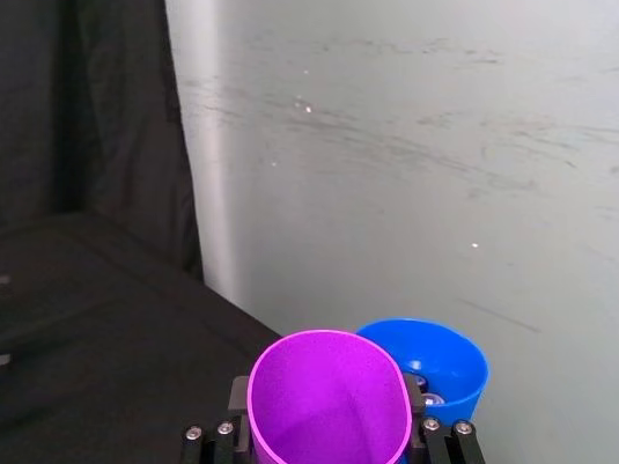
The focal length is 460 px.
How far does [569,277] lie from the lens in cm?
55.4

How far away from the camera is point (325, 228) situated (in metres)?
0.81

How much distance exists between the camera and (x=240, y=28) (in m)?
0.82

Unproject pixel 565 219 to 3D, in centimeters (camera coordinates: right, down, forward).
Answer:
(29.6, -1.5, 53.9)

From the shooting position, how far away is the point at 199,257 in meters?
0.99

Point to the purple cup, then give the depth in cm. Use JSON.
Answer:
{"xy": [329, 409], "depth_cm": 17.0}

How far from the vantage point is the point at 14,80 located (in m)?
0.68

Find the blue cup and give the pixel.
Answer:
(436, 367)

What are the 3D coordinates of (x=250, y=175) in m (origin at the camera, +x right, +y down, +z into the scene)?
(-0.119, -0.114, 0.917)

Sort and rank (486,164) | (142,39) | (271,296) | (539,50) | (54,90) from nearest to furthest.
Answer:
(539,50), (486,164), (54,90), (142,39), (271,296)

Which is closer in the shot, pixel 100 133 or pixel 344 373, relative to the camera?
pixel 344 373

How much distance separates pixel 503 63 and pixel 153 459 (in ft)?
1.79

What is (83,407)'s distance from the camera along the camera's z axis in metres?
0.39

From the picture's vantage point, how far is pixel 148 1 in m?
0.78

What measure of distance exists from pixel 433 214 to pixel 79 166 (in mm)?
617

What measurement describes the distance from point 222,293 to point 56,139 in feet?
1.74

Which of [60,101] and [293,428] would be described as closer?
[293,428]

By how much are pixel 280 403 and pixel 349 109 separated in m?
0.60

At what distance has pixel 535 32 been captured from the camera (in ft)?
1.67
